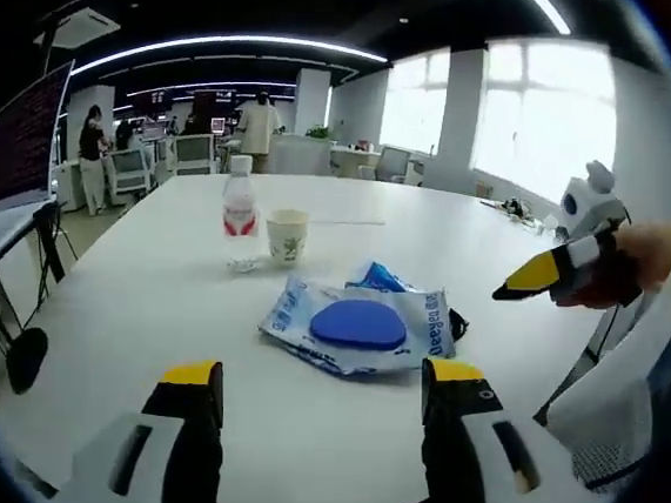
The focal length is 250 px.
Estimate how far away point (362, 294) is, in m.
0.33
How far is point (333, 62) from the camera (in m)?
4.42
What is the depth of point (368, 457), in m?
0.15
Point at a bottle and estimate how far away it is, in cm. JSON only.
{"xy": [240, 208], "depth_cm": 33.2}
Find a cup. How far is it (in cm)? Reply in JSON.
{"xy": [282, 250], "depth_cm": 39.1}
